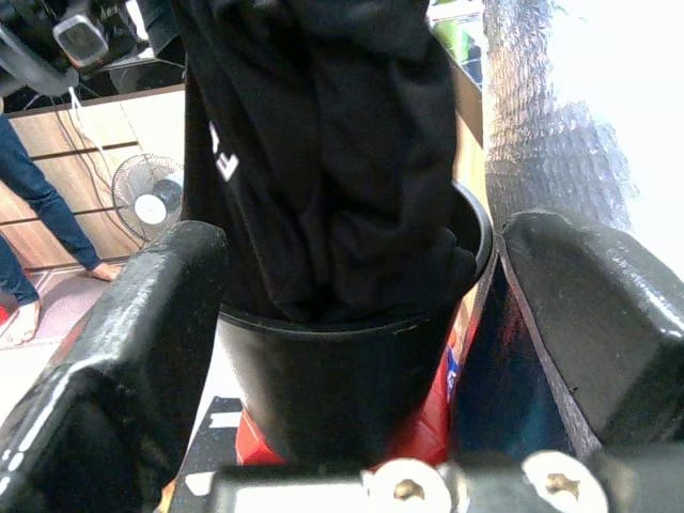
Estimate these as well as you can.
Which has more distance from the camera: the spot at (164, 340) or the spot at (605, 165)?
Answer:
spot at (605, 165)
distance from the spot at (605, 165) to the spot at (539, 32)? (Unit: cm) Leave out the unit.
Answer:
7.0
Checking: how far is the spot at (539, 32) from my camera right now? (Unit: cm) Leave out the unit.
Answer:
18.1
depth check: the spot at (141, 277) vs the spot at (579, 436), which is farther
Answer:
spot at (579, 436)
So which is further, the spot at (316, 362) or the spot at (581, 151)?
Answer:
spot at (316, 362)
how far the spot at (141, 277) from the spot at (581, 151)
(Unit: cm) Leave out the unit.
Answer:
16.5
